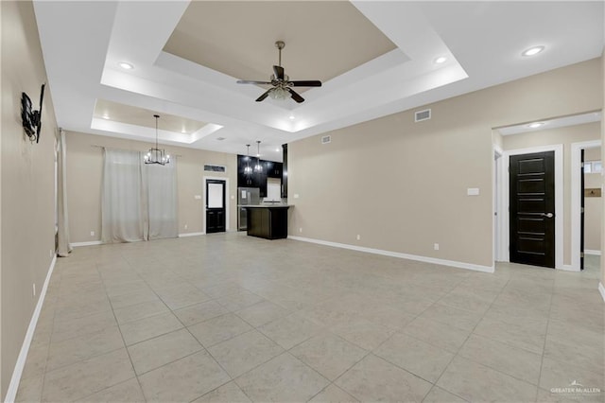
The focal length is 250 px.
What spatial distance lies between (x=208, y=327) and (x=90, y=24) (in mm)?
3308

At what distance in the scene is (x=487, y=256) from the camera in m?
4.07

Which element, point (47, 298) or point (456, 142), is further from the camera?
point (456, 142)

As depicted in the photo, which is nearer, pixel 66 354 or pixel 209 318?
pixel 66 354

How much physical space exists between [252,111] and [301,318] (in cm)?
456

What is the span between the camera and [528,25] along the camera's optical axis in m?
2.65

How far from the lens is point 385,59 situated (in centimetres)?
410

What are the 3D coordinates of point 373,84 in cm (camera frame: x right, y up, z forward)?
(135, 222, 475)

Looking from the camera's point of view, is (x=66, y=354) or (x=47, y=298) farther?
(x=47, y=298)

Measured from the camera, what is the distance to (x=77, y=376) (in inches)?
67.5

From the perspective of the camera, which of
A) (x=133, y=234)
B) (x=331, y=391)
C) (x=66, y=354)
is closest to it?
(x=331, y=391)

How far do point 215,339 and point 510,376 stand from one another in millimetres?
2231

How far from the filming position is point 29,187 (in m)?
2.40

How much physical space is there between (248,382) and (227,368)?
0.22m

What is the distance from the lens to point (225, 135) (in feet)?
23.0

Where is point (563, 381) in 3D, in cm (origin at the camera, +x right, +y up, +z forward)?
(175, -120, 167)

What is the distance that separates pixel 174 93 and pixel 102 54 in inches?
54.0

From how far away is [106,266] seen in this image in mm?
4586

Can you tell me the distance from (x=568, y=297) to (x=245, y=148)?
27.8 feet

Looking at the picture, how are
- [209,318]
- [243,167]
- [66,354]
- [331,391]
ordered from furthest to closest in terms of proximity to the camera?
[243,167]
[209,318]
[66,354]
[331,391]

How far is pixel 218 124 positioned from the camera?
5.99 meters

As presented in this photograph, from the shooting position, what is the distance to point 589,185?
18.0ft

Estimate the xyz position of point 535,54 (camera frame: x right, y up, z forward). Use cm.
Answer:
(294, 185, 315)
